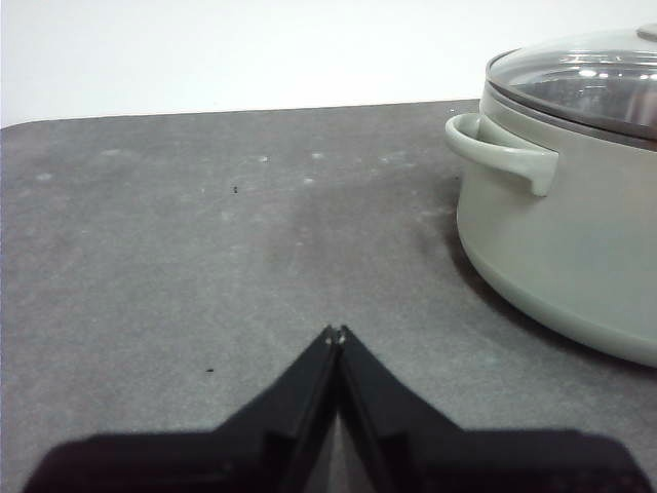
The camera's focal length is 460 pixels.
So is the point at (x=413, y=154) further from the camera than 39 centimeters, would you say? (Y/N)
Y
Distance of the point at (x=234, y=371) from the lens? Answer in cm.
28.2 centimeters
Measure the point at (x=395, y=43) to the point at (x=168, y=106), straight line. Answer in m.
0.367 meters
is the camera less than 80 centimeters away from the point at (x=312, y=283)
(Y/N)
Y
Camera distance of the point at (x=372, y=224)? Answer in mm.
429 millimeters
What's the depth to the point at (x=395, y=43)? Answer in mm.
727 millimeters
